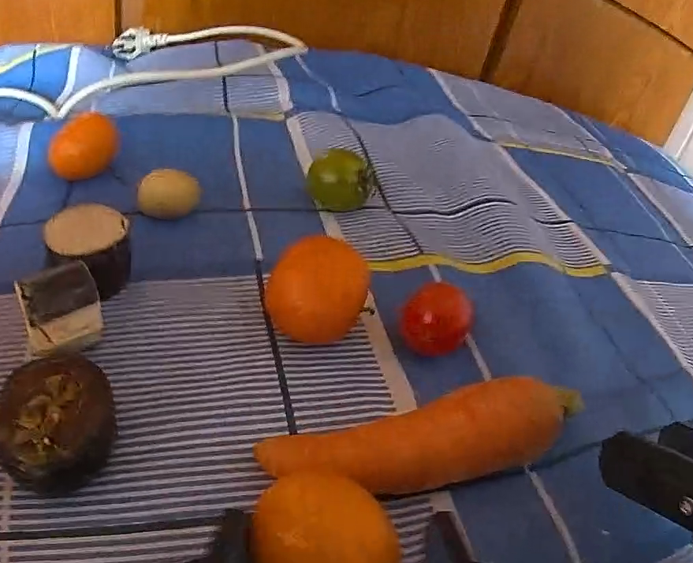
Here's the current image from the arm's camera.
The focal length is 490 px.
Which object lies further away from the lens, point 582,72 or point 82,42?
Point 582,72
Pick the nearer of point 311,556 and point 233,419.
Point 311,556
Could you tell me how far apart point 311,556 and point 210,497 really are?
4.4 centimetres
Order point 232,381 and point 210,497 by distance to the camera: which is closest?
Point 210,497
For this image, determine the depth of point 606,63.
54.1 centimetres
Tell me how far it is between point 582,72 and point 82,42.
57.1 centimetres
